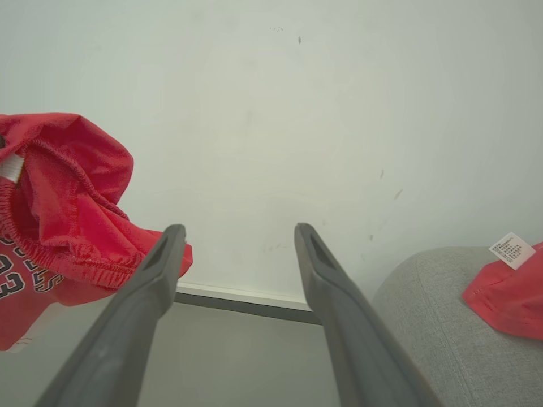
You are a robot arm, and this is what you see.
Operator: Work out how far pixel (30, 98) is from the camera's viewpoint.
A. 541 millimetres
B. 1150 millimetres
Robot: A.
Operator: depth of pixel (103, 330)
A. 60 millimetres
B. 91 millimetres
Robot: A.
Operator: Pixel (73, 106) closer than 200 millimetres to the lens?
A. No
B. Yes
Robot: A.
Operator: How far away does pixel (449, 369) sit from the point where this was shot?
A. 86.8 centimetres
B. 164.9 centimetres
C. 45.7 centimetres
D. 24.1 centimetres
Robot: D.
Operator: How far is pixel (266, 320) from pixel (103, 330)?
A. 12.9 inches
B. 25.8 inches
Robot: B.
